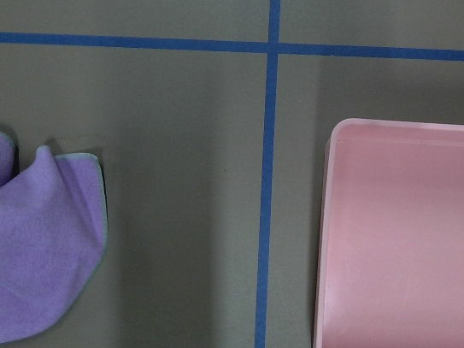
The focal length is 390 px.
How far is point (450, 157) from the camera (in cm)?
36.8
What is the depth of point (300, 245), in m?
0.373
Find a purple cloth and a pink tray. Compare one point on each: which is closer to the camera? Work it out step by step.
Purple cloth: at (52, 203), depth ≈ 33.3 cm
Pink tray: at (433, 252), depth ≈ 37.0 cm
Comparison: 33.3 < 37.0
Closer to the camera: purple cloth
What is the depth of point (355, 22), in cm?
37.0
